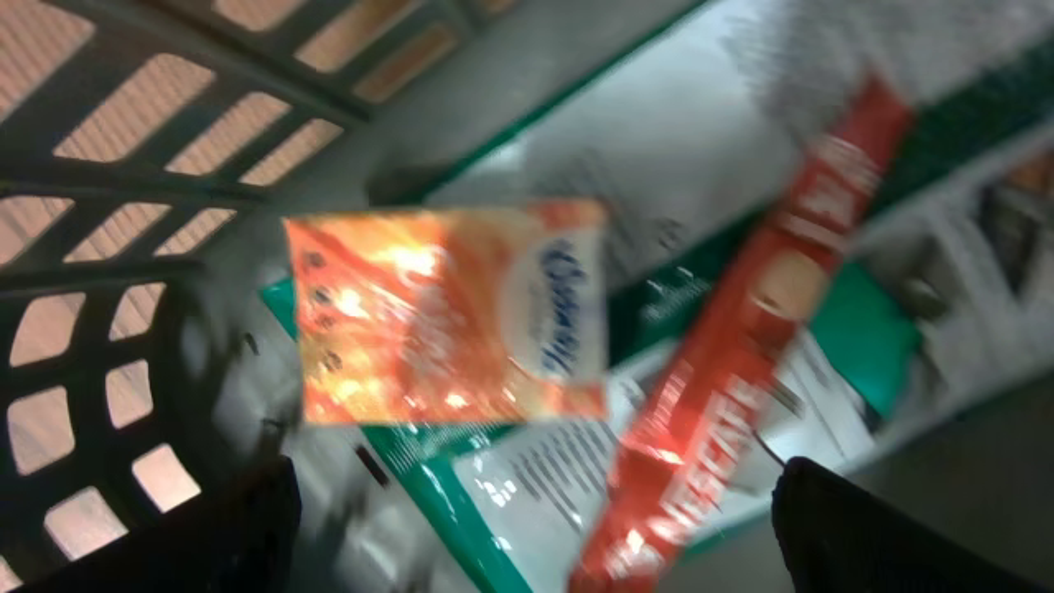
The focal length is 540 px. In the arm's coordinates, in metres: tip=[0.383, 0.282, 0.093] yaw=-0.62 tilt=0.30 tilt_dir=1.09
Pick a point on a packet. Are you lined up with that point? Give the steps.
Packet: at (685, 438)
Going straight down, the gripper lands at: (532, 418)
Offset right in the image ~ 0.041 m
Offset up in the image ~ -0.010 m
Image right, in the arm's axes = (cos(yaw), sin(yaw)) = (cos(-0.62), sin(-0.62)) = (0.814, -0.581)
Image up, in the arm's axes = (-sin(yaw), cos(yaw)) = (0.581, 0.814)
Move = offset right * image right + offset up * image up = 0.041 * (0.814, -0.581) + (-0.010) * (0.581, 0.814) = (0.028, -0.032) m
Target = tip + move = (0.383, 0.282) + (0.028, -0.032) = (0.411, 0.250) m
Distance to move = sqrt(0.028**2 + (-0.032)**2) = 0.043 m
Lined up (within 0.02 m)? 0.043 >= 0.02, so no
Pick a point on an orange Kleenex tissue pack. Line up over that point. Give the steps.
Orange Kleenex tissue pack: at (452, 322)
Going straight down, the gripper lands at: (532, 418)
Offset right in the image ~ -0.018 m
Offset up in the image ~ 0.022 m
Image right, in the arm's axes = (cos(yaw), sin(yaw)) = (cos(-0.62), sin(-0.62)) = (0.814, -0.581)
Image up, in the arm's axes = (-sin(yaw), cos(yaw)) = (0.581, 0.814)
Move = offset right * image right + offset up * image up = -0.018 * (0.814, -0.581) + 0.022 * (0.581, 0.814) = (-0.002, 0.028) m
Target = tip + move = (0.383, 0.282) + (-0.002, 0.028) = (0.381, 0.310) m
Distance to move = sqrt((-0.002)**2 + 0.028**2) = 0.028 m
Lined up to begin with (within 0.02 m)? 0.028 >= 0.02, so no
